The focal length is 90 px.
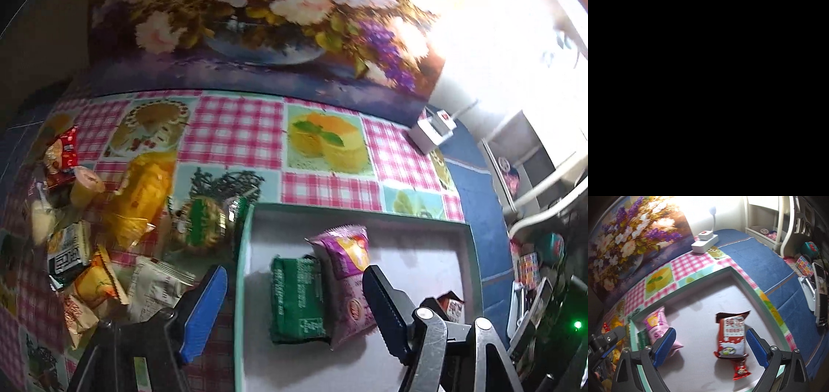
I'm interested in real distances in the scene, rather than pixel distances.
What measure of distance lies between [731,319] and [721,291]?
0.076 metres

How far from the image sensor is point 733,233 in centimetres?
33.0

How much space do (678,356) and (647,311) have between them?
0.413ft

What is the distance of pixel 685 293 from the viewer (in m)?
0.197

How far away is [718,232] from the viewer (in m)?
0.357

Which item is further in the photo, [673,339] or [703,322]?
[703,322]

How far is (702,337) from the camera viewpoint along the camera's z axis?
158mm

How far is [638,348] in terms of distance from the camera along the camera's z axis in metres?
0.153

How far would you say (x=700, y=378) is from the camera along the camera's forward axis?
4.81 inches

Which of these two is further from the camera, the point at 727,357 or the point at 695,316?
the point at 695,316

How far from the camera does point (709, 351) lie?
14.5 centimetres

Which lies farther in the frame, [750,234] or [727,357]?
[750,234]

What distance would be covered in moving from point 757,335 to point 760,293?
0.401 feet

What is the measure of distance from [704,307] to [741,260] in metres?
0.173

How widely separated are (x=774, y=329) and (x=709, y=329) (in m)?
0.119

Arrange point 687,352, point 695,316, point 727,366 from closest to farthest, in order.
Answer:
1. point 727,366
2. point 687,352
3. point 695,316

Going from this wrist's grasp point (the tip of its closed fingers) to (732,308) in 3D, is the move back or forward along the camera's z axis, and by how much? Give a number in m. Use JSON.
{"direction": "forward", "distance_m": 0.045}

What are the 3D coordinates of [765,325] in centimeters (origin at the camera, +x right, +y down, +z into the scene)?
(10.4, 4.4, 14.6)

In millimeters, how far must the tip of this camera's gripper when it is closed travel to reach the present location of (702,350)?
54

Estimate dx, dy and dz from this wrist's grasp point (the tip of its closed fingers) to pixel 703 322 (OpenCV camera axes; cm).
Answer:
(-1.4, 0.2, 4.2)

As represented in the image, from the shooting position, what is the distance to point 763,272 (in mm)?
204

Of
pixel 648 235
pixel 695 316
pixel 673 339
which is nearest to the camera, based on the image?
pixel 673 339

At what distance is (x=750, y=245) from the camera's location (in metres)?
0.267

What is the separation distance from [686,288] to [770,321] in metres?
0.176

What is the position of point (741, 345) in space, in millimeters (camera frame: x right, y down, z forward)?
(45, 63, 118)

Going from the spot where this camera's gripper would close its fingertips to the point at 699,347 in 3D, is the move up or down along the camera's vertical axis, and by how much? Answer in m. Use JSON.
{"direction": "down", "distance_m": 0.044}

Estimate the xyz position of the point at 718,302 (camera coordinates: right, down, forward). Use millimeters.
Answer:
(16, 1, 185)
